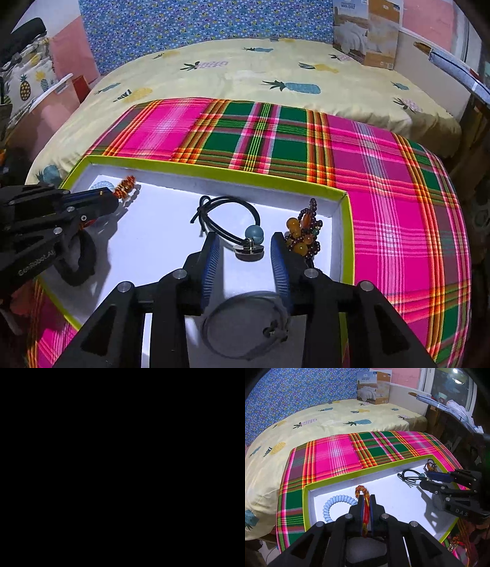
### Work out how far the plaid cloth at pixel (336, 456) is from the camera's viewpoint.
19.9 centimeters

### Roughly how far is point (342, 490) from the plaid cloth at pixel (336, 456) in the actual scene?
8.6 centimeters

### depth check: point (398, 514) vs point (352, 406), which is farther
point (352, 406)

### Estimate depth: point (322, 511).
12.3 centimeters

### Point (397, 397) is it farther from camera than point (311, 496)?
yes

### Compute the depth of point (419, 438) in camera coordinates.
29.9 centimeters

